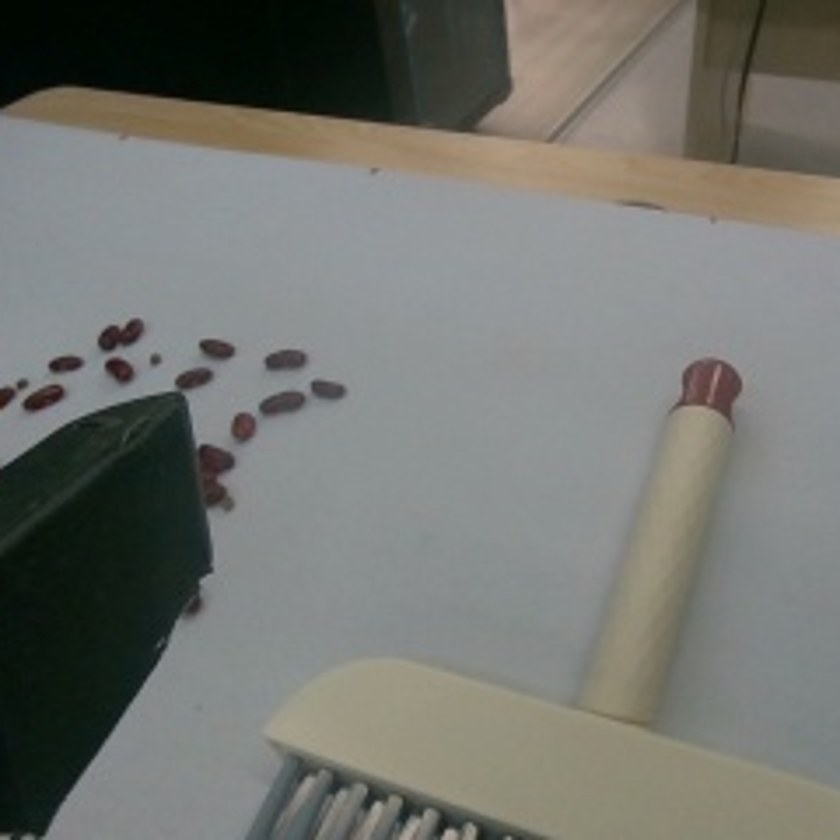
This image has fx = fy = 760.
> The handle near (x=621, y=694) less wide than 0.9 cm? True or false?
false
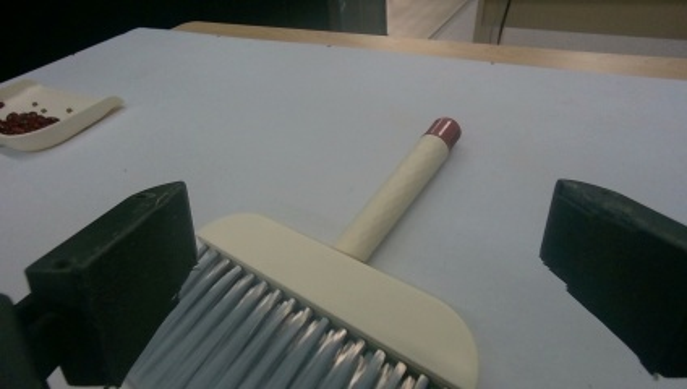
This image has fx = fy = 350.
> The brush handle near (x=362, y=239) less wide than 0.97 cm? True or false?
false
